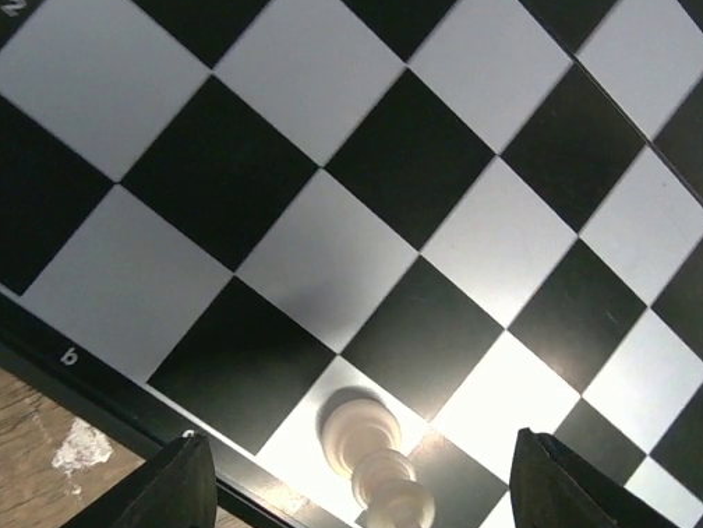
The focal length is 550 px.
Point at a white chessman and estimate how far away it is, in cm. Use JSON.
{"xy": [360, 433], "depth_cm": 12.5}
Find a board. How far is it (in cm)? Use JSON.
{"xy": [242, 178], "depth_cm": 12.3}
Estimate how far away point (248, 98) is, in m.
0.121
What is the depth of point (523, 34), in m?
0.134
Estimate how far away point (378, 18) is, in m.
0.126
